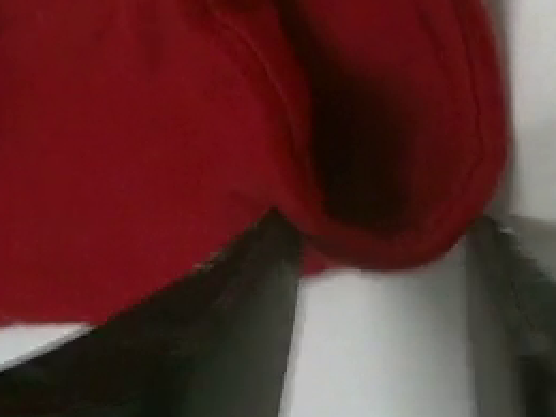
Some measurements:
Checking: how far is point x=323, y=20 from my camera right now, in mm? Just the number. 155
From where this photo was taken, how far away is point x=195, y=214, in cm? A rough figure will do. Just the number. 19
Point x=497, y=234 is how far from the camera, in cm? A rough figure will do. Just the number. 13
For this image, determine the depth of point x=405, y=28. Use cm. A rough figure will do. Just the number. 14
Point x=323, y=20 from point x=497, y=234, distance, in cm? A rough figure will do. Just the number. 5
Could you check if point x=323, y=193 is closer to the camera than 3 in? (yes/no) No.
